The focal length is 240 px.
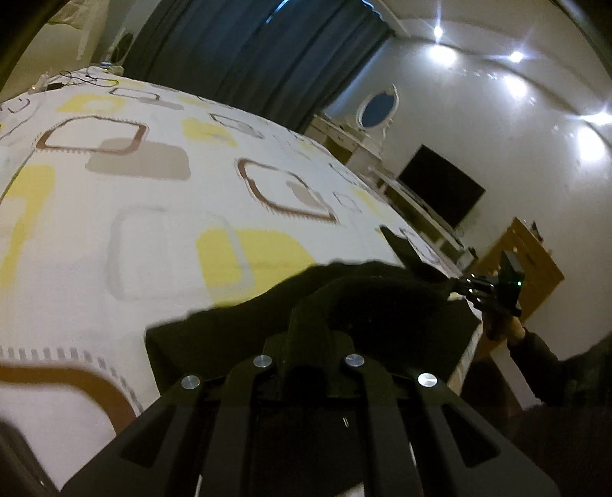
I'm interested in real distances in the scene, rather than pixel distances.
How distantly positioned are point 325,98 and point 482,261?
3.003m

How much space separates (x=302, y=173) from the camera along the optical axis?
77.1 centimetres

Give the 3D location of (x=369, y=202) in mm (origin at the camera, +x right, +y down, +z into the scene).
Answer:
(278, -238, 1024)

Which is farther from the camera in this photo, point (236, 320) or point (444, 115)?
point (444, 115)

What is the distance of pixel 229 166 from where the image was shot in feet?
1.557

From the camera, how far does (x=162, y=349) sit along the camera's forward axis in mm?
140

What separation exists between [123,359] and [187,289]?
0.097 meters

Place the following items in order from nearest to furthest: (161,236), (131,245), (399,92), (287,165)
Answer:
(131,245) → (161,236) → (287,165) → (399,92)

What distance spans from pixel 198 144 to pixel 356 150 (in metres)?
2.321

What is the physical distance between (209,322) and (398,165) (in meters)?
2.823

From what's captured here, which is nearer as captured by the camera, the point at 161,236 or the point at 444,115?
the point at 161,236

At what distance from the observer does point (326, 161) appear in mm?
1297

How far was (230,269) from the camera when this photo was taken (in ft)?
0.838

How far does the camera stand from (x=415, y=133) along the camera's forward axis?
2.320 metres

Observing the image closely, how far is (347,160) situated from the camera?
8.413 ft

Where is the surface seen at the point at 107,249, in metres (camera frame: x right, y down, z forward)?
(-0.198, -0.005, 0.168)

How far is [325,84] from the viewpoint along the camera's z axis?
273.0 centimetres
